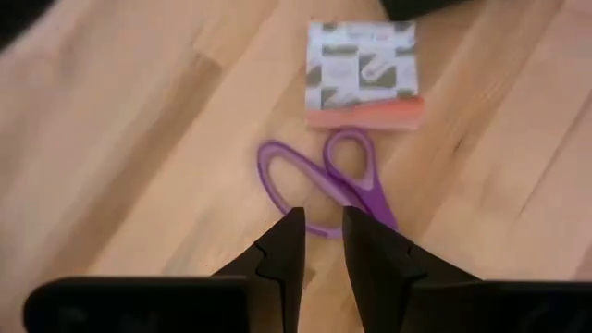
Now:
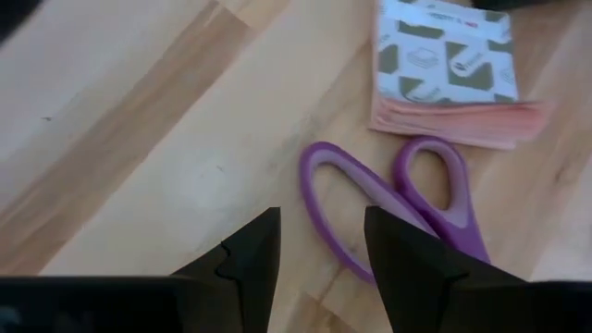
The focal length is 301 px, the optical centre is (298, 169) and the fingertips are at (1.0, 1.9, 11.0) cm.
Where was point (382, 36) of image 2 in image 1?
[310, 60]
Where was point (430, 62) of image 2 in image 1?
[346, 73]
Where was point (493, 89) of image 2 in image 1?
[396, 87]
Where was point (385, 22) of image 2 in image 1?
[312, 49]
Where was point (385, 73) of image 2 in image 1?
[311, 88]
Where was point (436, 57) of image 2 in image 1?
[350, 69]
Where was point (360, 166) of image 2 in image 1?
[296, 155]
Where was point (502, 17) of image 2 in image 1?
[409, 26]
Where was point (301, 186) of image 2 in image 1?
[258, 172]
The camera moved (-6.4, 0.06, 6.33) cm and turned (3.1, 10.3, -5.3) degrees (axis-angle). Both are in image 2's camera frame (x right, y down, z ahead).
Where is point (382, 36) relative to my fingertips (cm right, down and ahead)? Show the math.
Match in image 1: (310, 60)
Lens distortion: small
With the camera's turn undone = (310, 60) rotated by (-3.1, -10.3, 5.3) degrees = (265, 77)
Parallax in x = 265 - 382 = -117 px
Pixels from centre = 265 - 298 = -33 px
Depth = (focal length × move right - pixels from centre × move ahead) / parallax = (301 × (-6.4) - (-33) × 6.33) / (-117) = (-1926.4 - (-208.89)) / (-117) = -1717.51 / (-117) = 14.7 cm
Right of the camera = (x - centre x) × depth / focal length = (382 - 298) × 14.7 / 301 = 4.1 cm
Down from the camera = (y - centre y) × depth / focal length = (36 - 169) × 14.7 / 301 = -6.5 cm
From the fingertips = (right, down, depth) - fingertips = (4.1, -6.5, 14.7) - (1.0, 1.9, 11.0) = (3.1, -8.4, 3.7) cm
Would closing now pinch that exact spot? no
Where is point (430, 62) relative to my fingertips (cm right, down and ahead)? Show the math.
Match in image 1: (346, 73)
Lens distortion: small
With the camera's turn undone = (346, 73) rotated by (-3.1, -10.3, 5.3) degrees = (299, 94)
Parallax in x = 299 - 430 = -131 px
Pixels from centre = 299 - 298 = 1 px
Depth = (focal length × move right - pixels from centre × move ahead) / parallax = (301 × (-6.4) - 1 × 6.33) / (-131) = (-1926.4 - 6.33) / (-131) = -1932.73 / (-131) = 14.8 cm
Right of the camera = (x - centre x) × depth / focal length = (430 - 298) × 14.8 / 301 = 6.5 cm
Down from the camera = (y - centre y) × depth / focal length = (62 - 169) × 14.8 / 301 = -5.3 cm
From the fingertips = (right, down, depth) - fingertips = (6.5, -5.3, 14.8) - (1.0, 1.9, 11.0) = (5.5, -7.2, 3.8) cm
Would closing now pinch that exact spot? no
